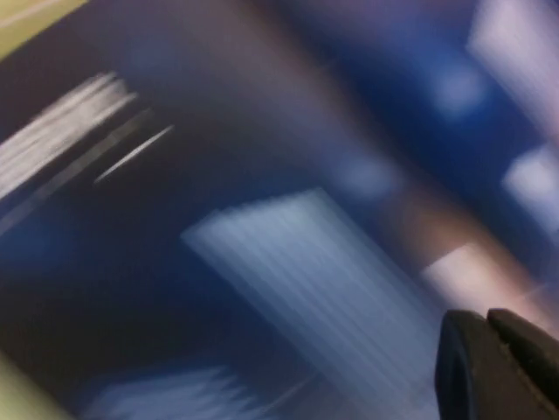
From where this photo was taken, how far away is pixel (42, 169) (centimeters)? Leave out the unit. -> 25.3
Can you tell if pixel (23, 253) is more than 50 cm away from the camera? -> no
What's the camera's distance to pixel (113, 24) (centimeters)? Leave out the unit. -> 27.1
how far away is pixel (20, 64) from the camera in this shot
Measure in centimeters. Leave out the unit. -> 25.6
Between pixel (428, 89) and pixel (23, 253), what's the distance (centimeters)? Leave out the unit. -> 23.6
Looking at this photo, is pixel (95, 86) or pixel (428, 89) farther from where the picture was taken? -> pixel (428, 89)
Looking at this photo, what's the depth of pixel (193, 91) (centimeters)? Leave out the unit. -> 27.7
